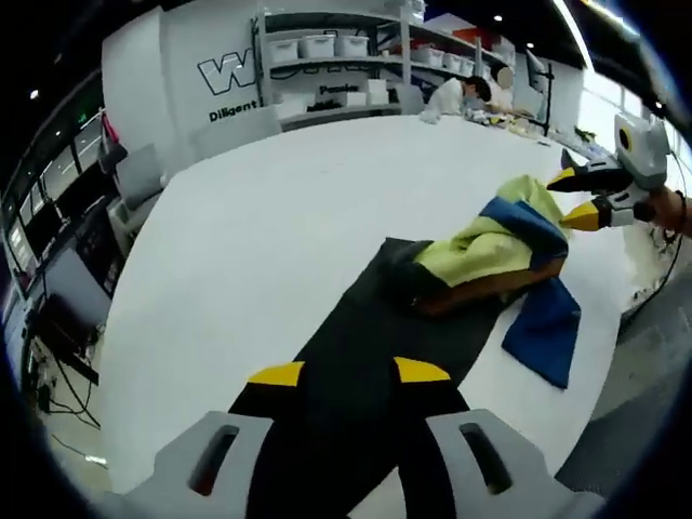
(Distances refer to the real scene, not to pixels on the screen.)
> Length of the straight line joining point x=363, y=70 and point x=375, y=340?
320.1 cm
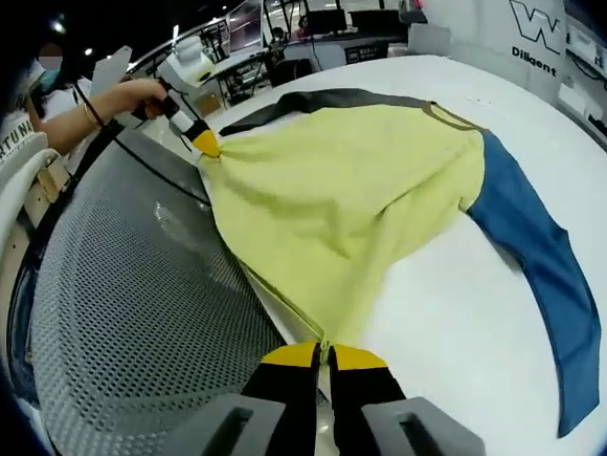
> Length of the straight line joining point x=468, y=400 and point x=469, y=402?
0.2 cm
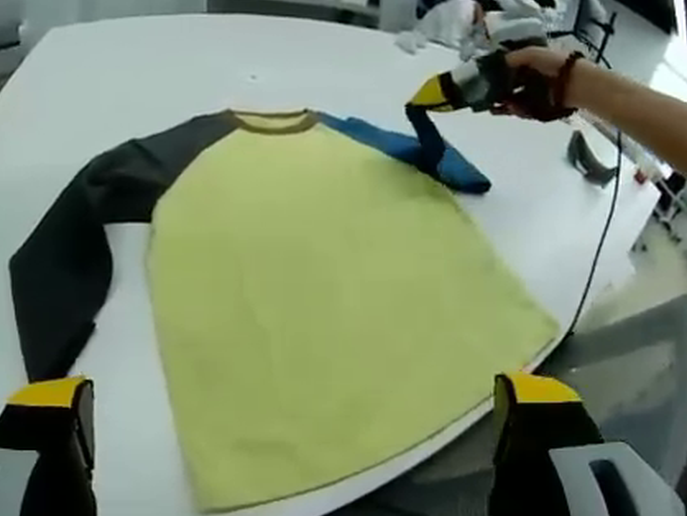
> Length of the straight line joining point x=285, y=510 and point x=567, y=350?
32.4 cm
